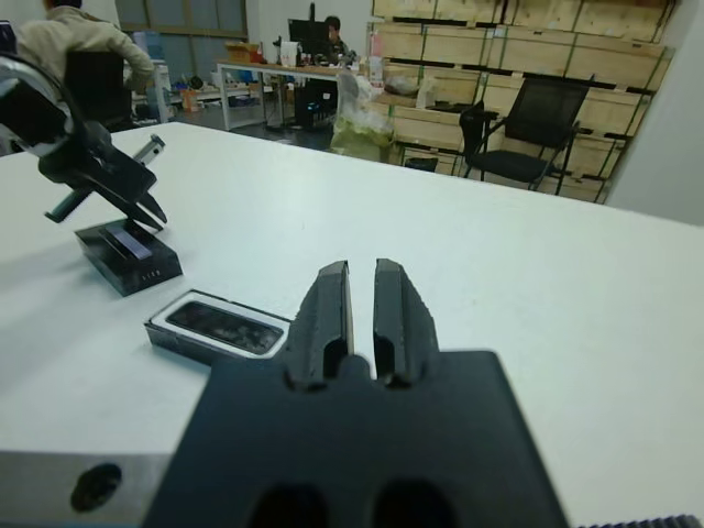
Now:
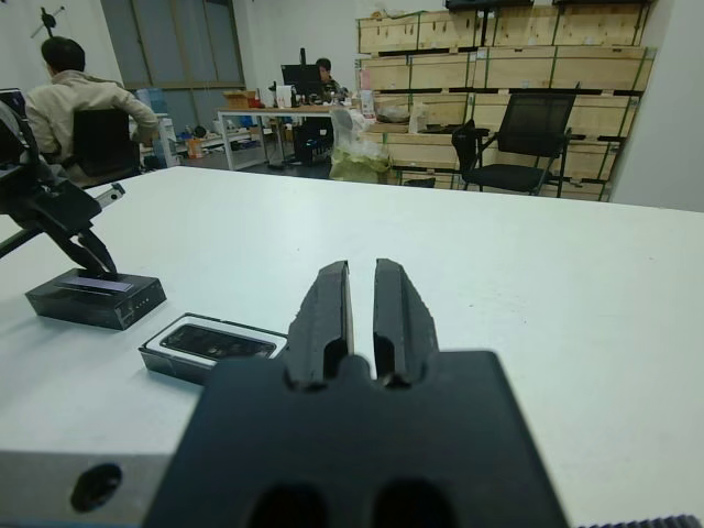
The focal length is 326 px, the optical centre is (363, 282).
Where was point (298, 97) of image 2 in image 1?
[304, 56]
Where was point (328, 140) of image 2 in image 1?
[331, 105]
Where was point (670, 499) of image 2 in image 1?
[642, 507]
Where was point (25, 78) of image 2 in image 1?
[19, 12]
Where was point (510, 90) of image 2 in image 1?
[525, 74]
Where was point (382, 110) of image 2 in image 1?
[390, 80]
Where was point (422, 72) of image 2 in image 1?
[436, 43]
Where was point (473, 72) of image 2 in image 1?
[489, 50]
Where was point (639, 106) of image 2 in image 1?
[650, 106]
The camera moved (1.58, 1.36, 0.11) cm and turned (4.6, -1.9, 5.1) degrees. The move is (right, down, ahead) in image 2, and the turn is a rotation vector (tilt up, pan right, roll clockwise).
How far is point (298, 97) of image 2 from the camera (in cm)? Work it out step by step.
Same point in image 1: (304, 56)
Lens distortion: small
With the camera's turn undone = (304, 56) rotated by (-4.6, 1.9, -5.1) degrees = (300, 99)
Parallax in x = 300 − 298 = 2 px, too small to triangulate
Depth ≈ 351.5 cm
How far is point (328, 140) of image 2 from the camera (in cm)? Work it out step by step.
Same point in image 1: (331, 105)
Lens distortion: small
With the camera's turn undone = (331, 105) rotated by (-4.6, 1.9, -5.1) degrees = (329, 141)
Parallax in x = 329 − 328 = 1 px, too small to triangulate
Depth ≈ 397.2 cm
